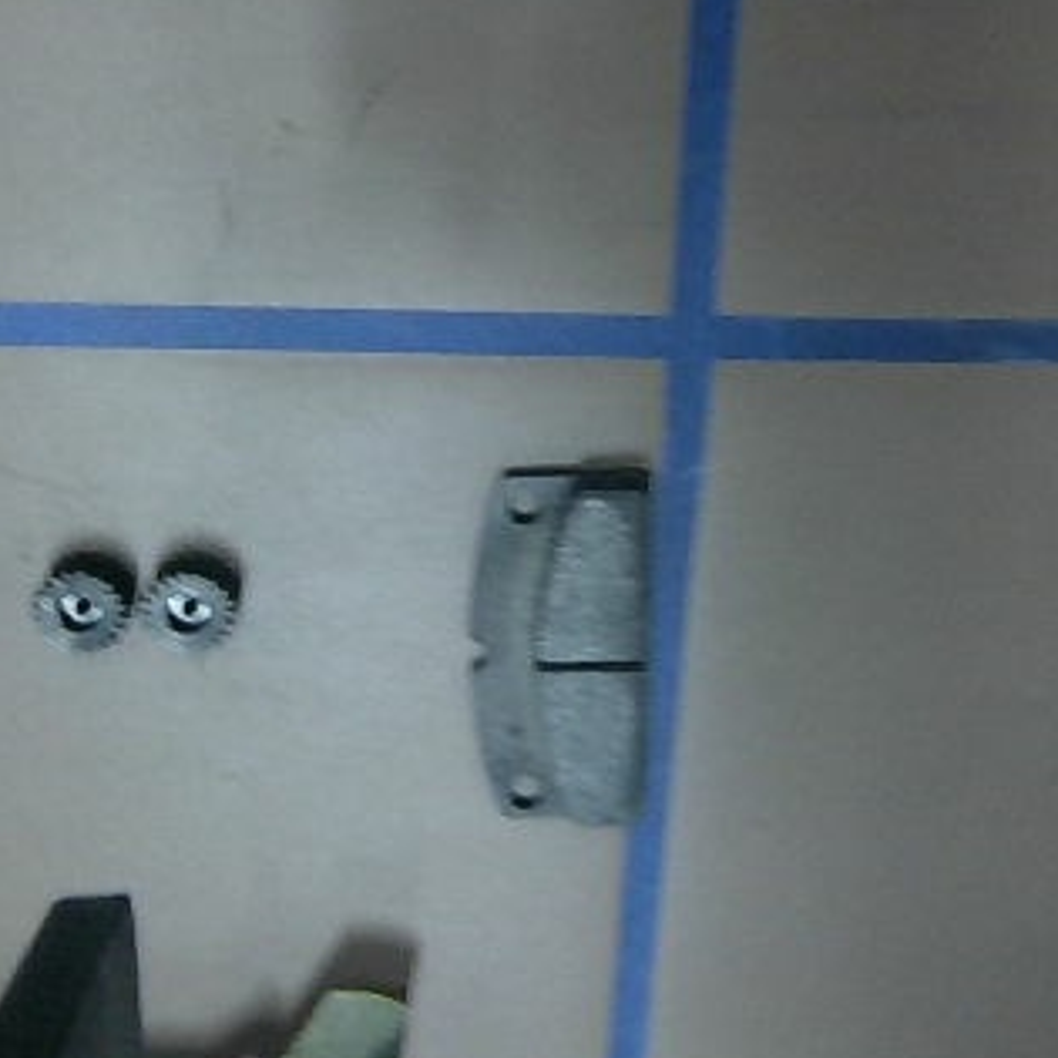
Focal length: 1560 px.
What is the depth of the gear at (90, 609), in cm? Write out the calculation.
Real span ≈ 2.2 cm
Endpoints: (31, 609), (125, 609)
Span in pixels = 125 - 31 = 94 px
Depth = focal length × real span / span in pixels = 1560 × 2.2 / 94 = 36.5 cm
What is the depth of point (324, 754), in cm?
37.2
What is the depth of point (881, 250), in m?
0.332
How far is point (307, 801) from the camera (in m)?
0.376
